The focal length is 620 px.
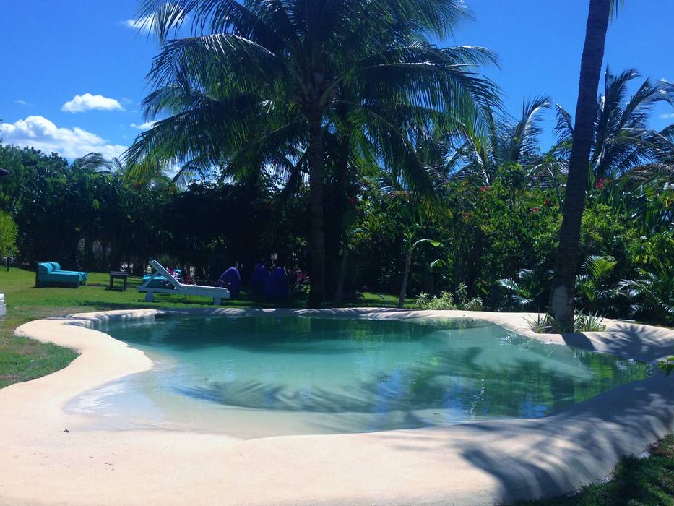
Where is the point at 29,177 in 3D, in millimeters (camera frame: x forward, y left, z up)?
(26295, 13025, 3196)

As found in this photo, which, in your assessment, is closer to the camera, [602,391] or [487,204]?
[602,391]

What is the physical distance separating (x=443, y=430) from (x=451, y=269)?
12.8 m

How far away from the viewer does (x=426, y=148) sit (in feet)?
52.2

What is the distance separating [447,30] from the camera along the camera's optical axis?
15.3m

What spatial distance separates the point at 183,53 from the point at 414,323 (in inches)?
300

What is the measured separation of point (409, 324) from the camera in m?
13.5

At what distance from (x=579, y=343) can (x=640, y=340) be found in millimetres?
1025

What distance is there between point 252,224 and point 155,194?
21.3 ft

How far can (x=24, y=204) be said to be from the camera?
25558 millimetres

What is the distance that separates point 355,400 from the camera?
7088mm

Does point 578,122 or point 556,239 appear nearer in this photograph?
point 578,122

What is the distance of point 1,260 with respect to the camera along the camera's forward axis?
25.4 m

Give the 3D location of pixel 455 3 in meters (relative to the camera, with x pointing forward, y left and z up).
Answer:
(14.60, -2.81, 5.92)

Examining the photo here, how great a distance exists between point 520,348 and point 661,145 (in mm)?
16611

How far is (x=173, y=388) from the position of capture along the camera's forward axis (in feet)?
23.7

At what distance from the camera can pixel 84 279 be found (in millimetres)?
20007

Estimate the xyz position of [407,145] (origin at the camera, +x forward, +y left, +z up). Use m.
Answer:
(15.04, -1.73, 2.62)

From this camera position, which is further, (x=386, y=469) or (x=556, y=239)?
(x=556, y=239)

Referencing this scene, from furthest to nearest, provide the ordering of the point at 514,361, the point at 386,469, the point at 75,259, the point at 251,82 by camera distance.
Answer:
1. the point at 75,259
2. the point at 251,82
3. the point at 514,361
4. the point at 386,469

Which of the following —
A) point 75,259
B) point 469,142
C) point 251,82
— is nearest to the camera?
point 251,82

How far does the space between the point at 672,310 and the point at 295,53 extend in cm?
986

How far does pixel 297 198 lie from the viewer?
20161mm
